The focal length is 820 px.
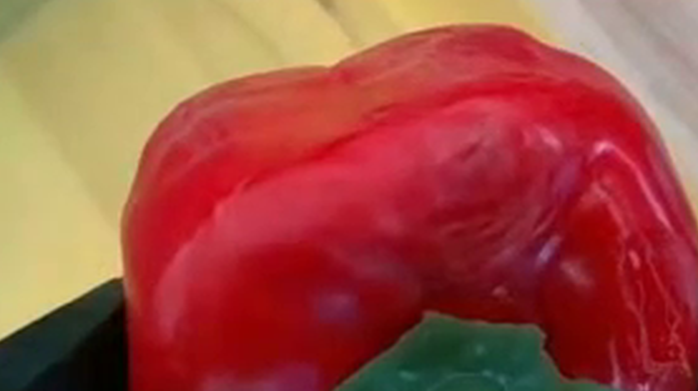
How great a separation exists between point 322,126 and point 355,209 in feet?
0.035

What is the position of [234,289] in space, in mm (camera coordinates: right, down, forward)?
(-11, 9, 77)

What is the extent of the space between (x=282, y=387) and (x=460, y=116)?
31 mm

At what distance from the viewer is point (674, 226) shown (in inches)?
3.29

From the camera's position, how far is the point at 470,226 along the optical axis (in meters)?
0.078

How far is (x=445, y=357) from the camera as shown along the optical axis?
0.259 ft

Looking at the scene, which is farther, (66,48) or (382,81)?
(66,48)

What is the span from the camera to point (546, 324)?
0.268 feet

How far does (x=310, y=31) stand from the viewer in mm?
213

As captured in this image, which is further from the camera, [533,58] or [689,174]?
[689,174]

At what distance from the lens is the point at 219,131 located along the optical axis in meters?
0.087

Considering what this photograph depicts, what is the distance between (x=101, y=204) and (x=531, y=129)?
0.518 ft

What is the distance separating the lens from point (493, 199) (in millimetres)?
78

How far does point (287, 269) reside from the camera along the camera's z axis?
7.7cm

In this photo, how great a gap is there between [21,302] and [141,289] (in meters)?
0.145

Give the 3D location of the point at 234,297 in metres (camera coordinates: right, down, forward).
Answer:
(-0.011, 0.010, 0.077)

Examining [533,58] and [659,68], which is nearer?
[533,58]

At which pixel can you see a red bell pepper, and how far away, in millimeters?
(413, 317), 79 millimeters
